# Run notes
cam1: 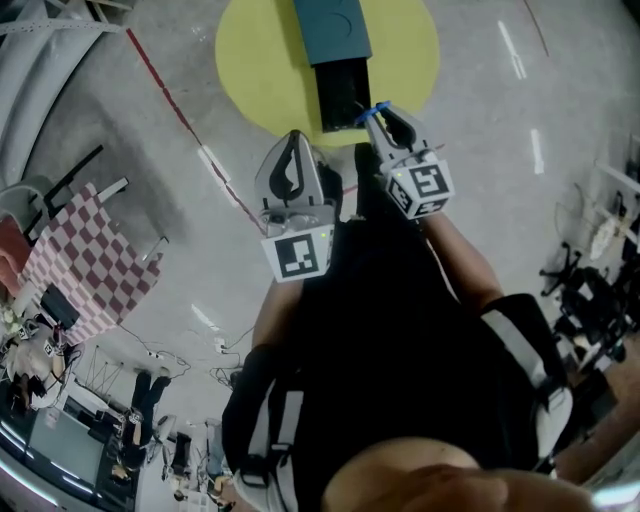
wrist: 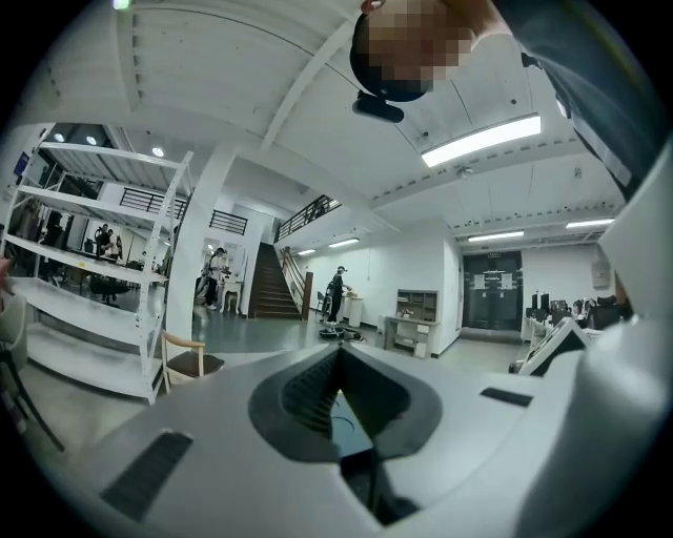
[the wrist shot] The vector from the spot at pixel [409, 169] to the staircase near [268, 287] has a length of 3.75 m.
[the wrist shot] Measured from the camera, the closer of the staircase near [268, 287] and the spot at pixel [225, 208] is the staircase near [268, 287].
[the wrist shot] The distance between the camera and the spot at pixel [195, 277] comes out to 1.20 m.
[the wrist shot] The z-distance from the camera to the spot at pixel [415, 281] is 2.95 m.
